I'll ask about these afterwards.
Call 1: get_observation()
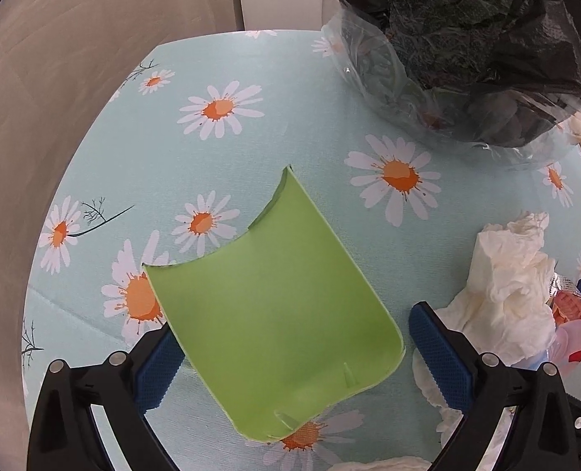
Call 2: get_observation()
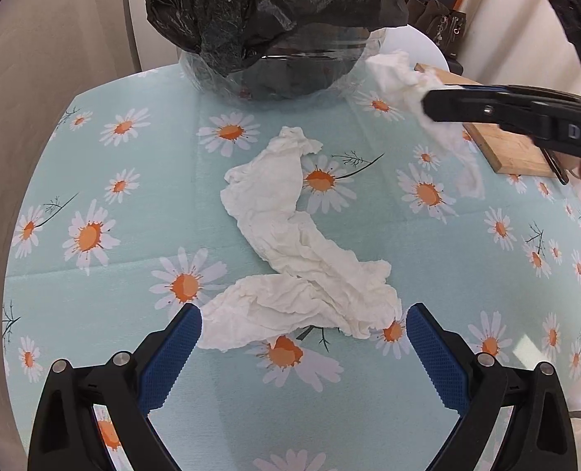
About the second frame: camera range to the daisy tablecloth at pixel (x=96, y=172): 19.2 cm
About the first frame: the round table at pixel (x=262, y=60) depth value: 18.6 cm
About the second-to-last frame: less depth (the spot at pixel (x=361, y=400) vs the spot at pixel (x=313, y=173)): The spot at pixel (x=361, y=400)
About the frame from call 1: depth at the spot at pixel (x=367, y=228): 12.6 cm
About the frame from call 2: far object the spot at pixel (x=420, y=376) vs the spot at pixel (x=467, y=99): The spot at pixel (x=420, y=376)
